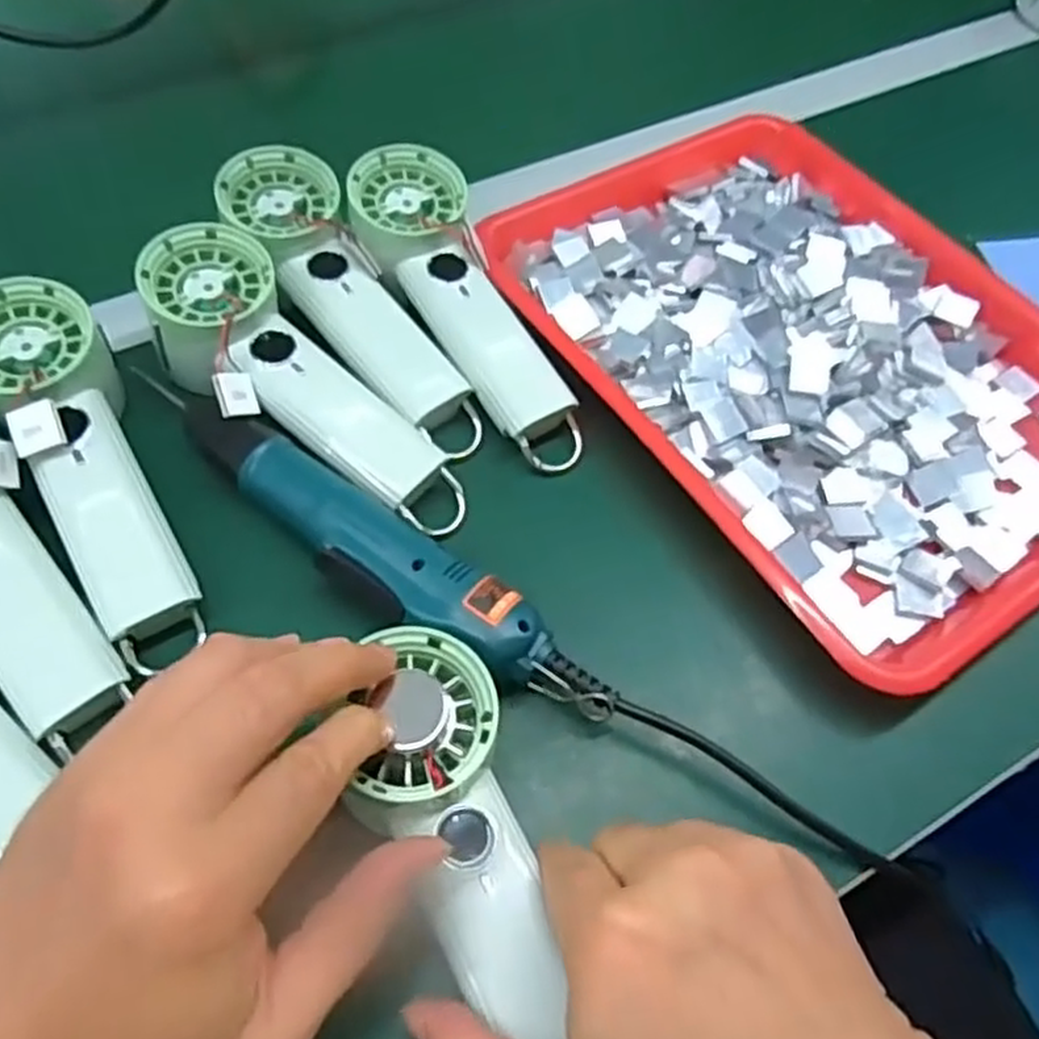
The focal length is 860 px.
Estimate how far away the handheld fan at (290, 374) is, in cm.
42.0
